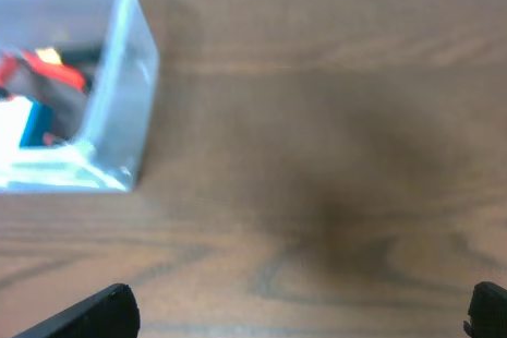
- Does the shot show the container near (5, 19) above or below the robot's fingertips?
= above
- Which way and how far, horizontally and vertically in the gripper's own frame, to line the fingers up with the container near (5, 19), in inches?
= 12 to the left / 3 up
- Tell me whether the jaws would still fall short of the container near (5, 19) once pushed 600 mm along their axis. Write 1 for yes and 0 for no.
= 0
